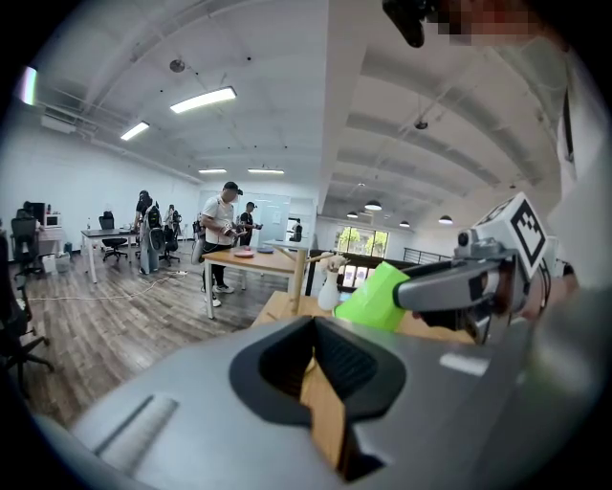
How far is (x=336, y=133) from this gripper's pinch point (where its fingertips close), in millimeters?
1653

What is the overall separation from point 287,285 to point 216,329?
1.616 meters

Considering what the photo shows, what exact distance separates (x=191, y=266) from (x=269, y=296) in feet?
6.859

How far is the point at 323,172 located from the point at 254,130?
8.846ft

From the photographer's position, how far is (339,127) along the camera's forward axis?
1.144 meters

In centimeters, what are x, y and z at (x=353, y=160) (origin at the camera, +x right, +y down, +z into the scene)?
(132.6, -257.2, 395.5)

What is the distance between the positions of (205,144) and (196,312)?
203.45 inches

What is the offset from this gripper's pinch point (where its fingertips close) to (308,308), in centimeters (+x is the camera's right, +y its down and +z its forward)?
(-1.5, 27.2, 58.6)

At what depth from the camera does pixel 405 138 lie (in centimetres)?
258.5

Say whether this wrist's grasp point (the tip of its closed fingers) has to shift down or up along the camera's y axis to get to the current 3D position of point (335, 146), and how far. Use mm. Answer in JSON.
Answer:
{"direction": "up", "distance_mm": 1206}

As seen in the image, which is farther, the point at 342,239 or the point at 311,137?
the point at 342,239

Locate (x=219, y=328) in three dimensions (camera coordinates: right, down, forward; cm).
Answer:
(-96.4, 90.1, 126.7)

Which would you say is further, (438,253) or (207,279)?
(438,253)

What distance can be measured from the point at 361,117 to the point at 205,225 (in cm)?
360.5

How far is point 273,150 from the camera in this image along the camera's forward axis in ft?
13.886

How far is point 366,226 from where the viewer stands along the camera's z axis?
5.898m

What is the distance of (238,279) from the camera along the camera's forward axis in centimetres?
260.9

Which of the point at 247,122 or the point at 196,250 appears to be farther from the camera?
the point at 247,122

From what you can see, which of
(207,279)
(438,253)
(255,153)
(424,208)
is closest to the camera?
(207,279)

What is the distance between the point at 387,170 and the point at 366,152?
3.096 ft

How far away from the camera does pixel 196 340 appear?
101.6 centimetres

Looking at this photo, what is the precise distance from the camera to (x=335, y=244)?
5.947 metres

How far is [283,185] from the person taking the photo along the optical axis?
5219mm

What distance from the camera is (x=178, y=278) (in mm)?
2069

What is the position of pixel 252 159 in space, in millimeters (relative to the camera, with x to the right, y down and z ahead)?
(-2064, -3092, 4606)

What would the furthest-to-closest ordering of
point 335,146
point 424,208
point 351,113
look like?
1. point 424,208
2. point 351,113
3. point 335,146

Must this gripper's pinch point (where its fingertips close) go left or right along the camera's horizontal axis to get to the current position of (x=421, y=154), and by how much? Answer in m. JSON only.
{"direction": "right", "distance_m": 3.076}
